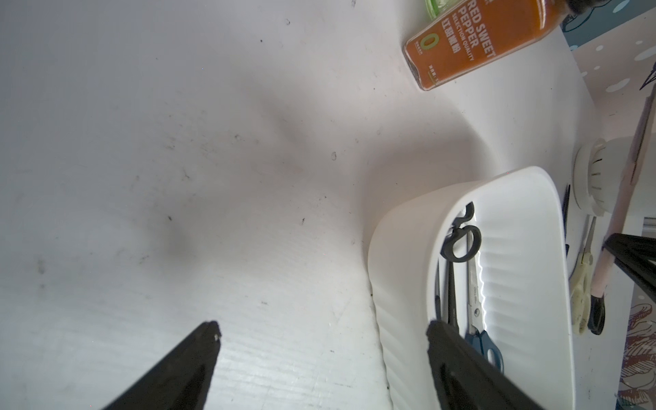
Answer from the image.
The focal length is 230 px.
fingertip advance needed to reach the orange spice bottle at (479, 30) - 0.113 m
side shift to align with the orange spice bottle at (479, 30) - 0.099 m right
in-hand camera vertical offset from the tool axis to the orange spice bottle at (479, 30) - 0.112 m up
